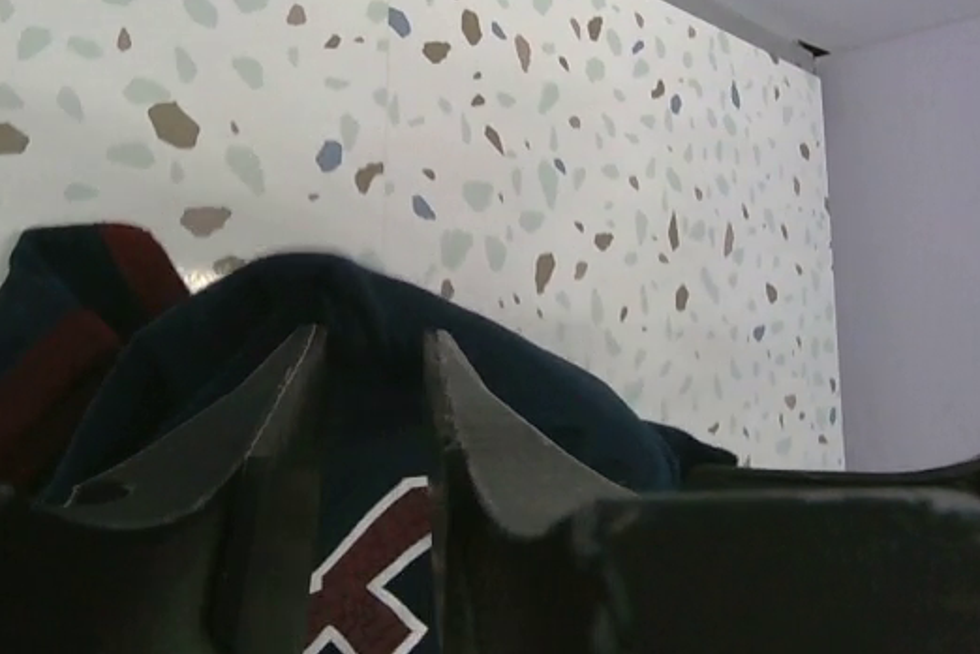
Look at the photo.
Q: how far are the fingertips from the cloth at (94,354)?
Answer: Estimated at 5.8 inches.
